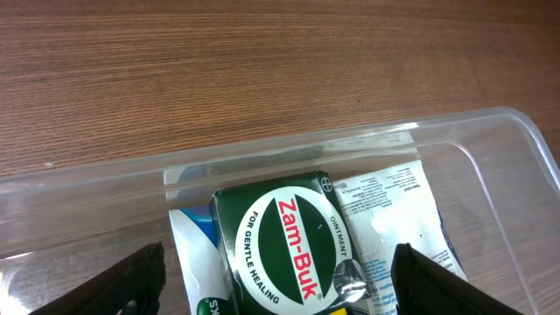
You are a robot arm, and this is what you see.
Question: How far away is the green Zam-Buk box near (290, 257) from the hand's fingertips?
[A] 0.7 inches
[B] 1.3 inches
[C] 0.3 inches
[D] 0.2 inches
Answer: B

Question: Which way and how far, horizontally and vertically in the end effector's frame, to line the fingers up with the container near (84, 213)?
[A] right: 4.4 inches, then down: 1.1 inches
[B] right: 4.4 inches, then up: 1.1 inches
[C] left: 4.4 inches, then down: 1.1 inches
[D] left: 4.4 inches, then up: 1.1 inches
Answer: C

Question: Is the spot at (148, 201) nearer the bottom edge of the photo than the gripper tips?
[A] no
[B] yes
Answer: A

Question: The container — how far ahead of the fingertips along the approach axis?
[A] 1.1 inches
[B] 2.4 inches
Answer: B

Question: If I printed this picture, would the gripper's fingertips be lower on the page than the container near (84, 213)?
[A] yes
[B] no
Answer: A

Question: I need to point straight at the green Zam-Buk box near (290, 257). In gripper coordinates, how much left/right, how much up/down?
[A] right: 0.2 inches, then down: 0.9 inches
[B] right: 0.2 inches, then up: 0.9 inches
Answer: A

